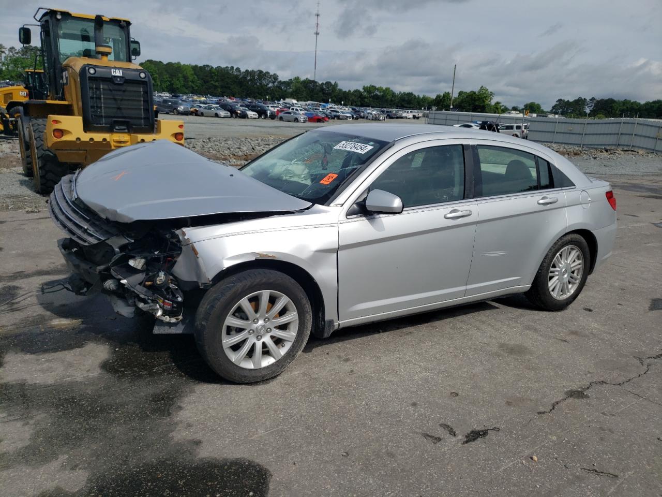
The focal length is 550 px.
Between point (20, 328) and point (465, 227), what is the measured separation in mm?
3645

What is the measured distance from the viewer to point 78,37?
10.9 m

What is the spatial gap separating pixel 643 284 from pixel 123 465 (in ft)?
19.4

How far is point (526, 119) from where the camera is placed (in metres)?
39.4

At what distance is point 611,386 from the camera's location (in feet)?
12.9

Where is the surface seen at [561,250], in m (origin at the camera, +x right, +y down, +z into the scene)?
(2.14, 0.02, 5.12)

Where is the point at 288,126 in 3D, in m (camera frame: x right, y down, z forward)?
(-3.63, -10.40, 47.00)

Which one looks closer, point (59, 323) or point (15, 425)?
point (15, 425)

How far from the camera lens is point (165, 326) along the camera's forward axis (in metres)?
3.59

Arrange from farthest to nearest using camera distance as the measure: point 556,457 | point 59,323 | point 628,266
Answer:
point 628,266, point 59,323, point 556,457

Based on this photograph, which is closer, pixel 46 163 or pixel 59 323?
pixel 59 323

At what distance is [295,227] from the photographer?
3684 millimetres

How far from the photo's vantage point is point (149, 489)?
2.67m

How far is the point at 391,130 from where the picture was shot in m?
4.70

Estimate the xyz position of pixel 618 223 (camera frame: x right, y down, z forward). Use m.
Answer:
(5.21, -0.45, 10.03)

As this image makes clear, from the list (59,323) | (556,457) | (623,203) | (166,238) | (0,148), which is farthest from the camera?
(0,148)

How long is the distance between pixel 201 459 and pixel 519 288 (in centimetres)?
324

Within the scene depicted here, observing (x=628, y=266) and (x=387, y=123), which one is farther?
(x=628, y=266)

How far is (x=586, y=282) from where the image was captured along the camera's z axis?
6.22 m

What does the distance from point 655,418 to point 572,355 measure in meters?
0.92

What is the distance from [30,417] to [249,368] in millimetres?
1302

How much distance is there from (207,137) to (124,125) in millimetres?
14106

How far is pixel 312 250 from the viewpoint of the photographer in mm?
3729
